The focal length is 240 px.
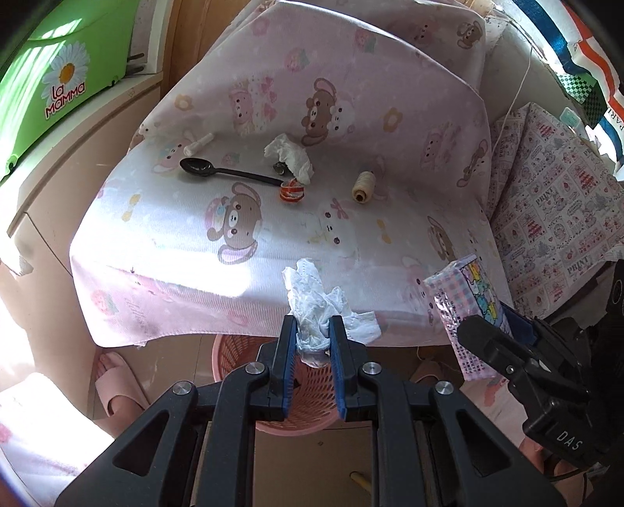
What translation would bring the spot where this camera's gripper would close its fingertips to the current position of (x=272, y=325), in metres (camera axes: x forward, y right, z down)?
(0.057, -0.031, 0.018)

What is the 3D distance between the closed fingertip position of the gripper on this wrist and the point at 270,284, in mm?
62

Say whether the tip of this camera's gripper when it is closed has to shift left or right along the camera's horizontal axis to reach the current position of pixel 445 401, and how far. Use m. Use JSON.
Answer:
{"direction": "right", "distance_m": 0.043}

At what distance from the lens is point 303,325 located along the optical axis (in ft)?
0.41

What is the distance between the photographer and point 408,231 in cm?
28.1

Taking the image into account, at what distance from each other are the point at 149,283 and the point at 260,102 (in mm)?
245

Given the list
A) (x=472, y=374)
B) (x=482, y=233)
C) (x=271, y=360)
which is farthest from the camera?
(x=482, y=233)

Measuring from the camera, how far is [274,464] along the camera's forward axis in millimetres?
399

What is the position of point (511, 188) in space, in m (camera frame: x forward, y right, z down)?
(0.403, 0.480, -0.173)

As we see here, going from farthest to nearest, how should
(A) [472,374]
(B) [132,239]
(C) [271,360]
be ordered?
(B) [132,239] → (A) [472,374] → (C) [271,360]

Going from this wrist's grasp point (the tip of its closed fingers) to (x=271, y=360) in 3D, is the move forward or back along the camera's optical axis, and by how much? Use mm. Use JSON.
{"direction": "back", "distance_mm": 44}

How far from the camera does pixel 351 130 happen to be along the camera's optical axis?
27.1 centimetres

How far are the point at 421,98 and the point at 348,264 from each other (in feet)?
0.76

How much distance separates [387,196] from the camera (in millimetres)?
308

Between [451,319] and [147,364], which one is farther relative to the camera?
[147,364]

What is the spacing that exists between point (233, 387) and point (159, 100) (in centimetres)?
64.9

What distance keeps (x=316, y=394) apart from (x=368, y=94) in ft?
1.74

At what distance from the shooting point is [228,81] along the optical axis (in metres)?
0.21

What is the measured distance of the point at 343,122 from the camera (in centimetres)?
26.3

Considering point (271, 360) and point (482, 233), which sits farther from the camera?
point (482, 233)

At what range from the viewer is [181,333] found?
0.754ft

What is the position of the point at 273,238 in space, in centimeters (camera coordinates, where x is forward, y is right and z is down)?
(20.8, -3.2, -1.9)

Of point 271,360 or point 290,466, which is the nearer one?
point 271,360

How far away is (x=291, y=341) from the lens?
0.10 meters

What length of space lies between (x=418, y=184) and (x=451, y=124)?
4.46 inches

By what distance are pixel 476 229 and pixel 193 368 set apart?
664mm

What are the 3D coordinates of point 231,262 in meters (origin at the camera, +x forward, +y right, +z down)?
(0.181, -0.062, 0.002)
